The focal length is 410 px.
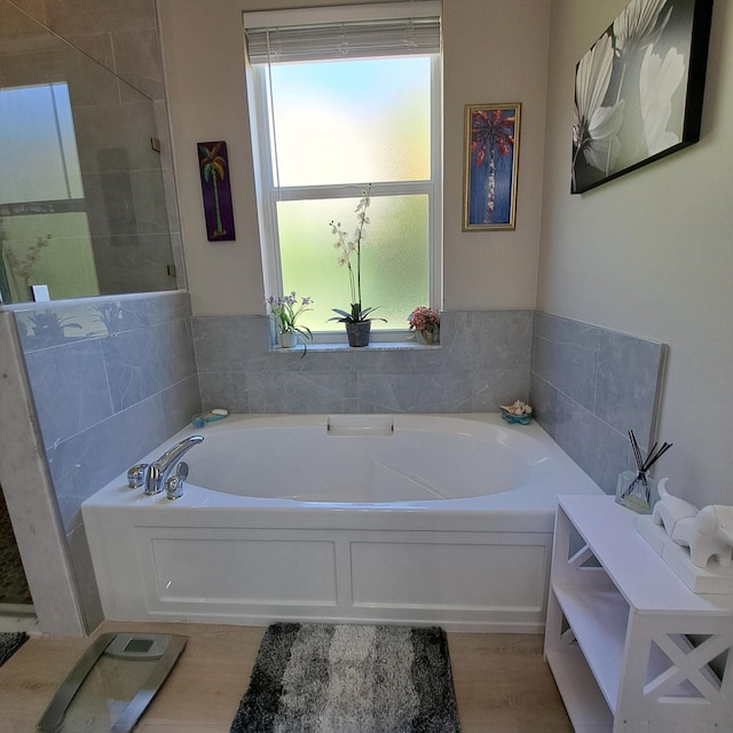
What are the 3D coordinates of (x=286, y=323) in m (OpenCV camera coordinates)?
(-0.44, -0.24, 2.26)

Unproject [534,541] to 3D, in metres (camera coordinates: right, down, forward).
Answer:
(0.56, 0.58, 1.35)

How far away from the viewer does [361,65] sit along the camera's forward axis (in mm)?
2082

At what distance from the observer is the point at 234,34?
6.39 feet

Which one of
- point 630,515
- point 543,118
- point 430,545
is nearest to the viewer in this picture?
point 630,515

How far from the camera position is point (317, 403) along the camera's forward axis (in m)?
2.29

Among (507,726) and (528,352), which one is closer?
(507,726)

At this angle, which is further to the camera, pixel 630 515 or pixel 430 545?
pixel 430 545

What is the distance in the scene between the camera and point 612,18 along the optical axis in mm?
1315

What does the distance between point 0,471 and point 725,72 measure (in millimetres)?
2246

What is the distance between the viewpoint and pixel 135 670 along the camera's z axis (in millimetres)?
1334

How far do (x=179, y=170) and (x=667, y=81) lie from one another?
6.74ft

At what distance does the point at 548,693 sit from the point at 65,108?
120 inches

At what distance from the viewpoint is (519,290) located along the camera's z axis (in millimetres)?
2109

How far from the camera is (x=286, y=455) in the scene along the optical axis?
7.09ft

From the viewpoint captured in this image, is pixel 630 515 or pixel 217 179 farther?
pixel 217 179

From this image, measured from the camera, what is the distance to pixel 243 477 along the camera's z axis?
83.3 inches

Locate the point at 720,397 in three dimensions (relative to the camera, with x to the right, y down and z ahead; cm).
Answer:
(79, 7, 91)

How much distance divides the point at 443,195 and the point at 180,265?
1.43m

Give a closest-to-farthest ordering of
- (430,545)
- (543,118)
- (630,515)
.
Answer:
(630,515) < (430,545) < (543,118)

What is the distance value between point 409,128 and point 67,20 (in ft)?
5.67

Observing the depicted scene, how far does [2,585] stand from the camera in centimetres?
164

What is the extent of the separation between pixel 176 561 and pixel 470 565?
1053mm
